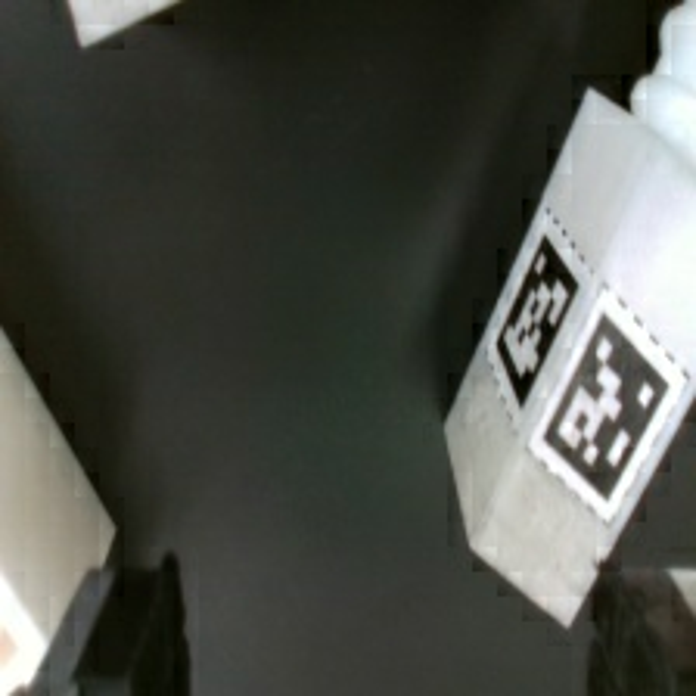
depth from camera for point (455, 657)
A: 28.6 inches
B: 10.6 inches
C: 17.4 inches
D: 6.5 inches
D
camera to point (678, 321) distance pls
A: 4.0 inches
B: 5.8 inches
A
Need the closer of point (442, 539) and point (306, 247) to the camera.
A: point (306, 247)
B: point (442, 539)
A
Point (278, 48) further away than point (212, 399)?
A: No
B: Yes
A
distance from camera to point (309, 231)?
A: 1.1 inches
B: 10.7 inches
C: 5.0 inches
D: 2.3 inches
C
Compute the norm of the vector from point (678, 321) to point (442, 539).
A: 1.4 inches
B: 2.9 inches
B
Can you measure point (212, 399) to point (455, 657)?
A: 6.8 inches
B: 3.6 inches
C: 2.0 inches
B
